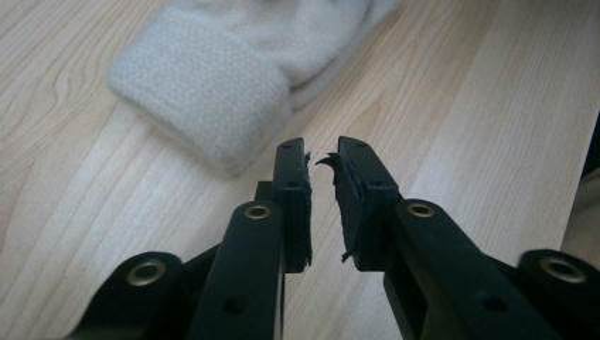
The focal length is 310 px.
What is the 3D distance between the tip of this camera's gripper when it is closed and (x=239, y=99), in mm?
51

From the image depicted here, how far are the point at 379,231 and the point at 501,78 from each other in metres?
0.169

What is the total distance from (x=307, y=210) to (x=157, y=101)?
90mm

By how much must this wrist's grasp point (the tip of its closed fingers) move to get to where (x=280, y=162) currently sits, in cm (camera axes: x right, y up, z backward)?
(-1.1, -0.2, 1.4)

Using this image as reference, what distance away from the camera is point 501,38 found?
0.661 feet

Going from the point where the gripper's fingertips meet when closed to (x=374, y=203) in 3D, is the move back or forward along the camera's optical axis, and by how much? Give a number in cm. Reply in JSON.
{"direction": "back", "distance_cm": 2.7}

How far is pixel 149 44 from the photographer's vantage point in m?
0.137

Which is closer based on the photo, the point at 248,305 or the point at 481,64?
the point at 248,305

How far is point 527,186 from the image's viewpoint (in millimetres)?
171

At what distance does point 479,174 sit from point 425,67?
73 millimetres

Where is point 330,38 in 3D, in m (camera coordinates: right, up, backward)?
(0.015, 0.067, -0.157)

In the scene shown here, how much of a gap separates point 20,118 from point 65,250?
0.079m

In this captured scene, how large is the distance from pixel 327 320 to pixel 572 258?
10.7 cm

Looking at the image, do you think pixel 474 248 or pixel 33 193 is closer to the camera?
pixel 474 248

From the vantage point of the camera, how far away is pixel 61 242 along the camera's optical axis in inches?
5.77

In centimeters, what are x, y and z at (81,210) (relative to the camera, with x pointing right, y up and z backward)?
(-10.9, -2.0, -15.2)

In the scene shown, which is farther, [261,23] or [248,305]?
[261,23]

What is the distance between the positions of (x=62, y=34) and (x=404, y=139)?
211 mm

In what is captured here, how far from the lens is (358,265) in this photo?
0.286 ft

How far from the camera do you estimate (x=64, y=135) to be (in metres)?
0.163

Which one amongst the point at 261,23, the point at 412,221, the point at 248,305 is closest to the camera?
the point at 248,305

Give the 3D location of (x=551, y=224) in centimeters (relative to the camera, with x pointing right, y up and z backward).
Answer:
(13.6, -2.9, -16.5)

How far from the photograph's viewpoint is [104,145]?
0.163 metres

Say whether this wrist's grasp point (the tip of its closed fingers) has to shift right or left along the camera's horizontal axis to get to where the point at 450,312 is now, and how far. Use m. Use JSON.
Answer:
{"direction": "right", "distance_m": 0.020}

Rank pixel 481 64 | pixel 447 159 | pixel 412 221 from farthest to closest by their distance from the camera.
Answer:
1. pixel 481 64
2. pixel 447 159
3. pixel 412 221

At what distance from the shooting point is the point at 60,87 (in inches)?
6.77

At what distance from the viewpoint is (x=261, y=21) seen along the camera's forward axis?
14.5 cm
